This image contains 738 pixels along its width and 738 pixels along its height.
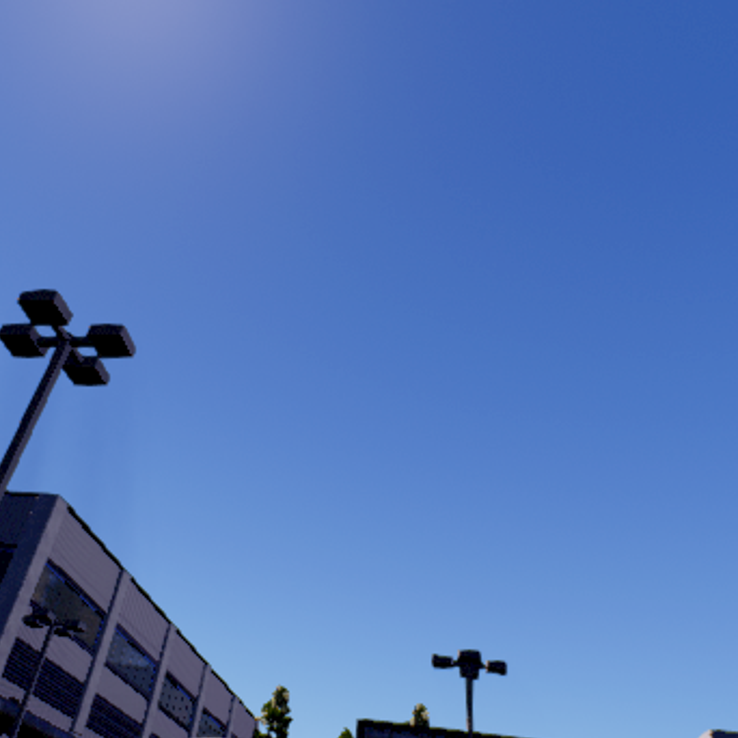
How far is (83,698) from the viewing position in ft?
105

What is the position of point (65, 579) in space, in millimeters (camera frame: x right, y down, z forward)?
(-13812, 9340, 30379)

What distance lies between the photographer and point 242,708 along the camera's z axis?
57130 mm

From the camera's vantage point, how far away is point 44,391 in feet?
36.9

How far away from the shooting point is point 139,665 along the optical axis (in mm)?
38271

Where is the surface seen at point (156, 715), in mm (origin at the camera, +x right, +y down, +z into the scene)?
(-12676, 19972, 40399)

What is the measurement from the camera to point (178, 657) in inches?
1711

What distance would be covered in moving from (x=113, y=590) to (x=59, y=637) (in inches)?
193

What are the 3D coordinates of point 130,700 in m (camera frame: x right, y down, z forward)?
(-13.07, 17.61, 37.06)

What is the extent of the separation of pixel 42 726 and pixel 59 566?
20.4ft

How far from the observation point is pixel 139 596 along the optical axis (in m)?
37.8

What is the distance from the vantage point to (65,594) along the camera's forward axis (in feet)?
101

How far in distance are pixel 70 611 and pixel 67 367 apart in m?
23.0

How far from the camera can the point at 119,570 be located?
35481 millimetres

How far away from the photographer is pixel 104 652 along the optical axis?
3368 cm

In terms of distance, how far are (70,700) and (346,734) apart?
41159 millimetres
